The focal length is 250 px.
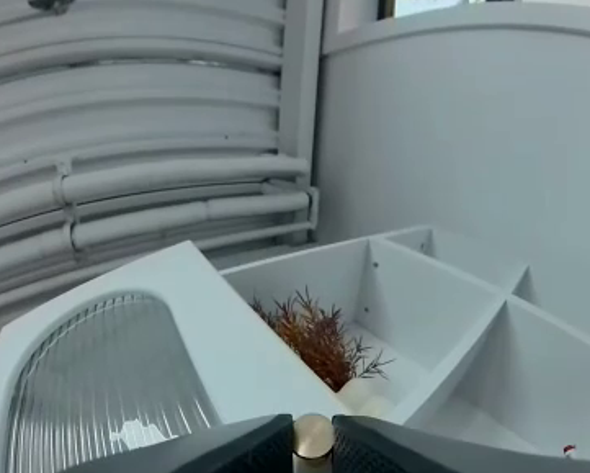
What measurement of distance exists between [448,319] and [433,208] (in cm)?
56.2

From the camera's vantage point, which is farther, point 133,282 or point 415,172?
point 415,172

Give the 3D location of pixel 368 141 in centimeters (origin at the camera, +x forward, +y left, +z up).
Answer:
(108.9, -32.2, 43.5)

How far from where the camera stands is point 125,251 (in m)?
0.838

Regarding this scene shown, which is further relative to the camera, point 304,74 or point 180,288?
point 304,74

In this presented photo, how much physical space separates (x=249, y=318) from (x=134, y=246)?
89.5cm

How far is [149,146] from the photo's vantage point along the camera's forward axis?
3.581 feet

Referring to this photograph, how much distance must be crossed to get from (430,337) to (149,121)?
137.5 cm

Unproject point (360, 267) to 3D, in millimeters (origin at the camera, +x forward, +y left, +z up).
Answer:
(579, -157, -72)

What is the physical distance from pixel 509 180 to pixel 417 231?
344 mm

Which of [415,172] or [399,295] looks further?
[415,172]

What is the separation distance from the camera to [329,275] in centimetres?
51.9

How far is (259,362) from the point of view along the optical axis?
13.4 cm

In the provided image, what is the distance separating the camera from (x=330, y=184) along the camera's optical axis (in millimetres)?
1341

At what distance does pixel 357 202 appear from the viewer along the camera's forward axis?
119.5 cm

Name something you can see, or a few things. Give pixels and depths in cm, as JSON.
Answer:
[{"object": "small brass knob", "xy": [312, 436], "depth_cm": 8.4}]

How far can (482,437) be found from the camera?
0.940 ft

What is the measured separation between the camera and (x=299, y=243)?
4.874ft
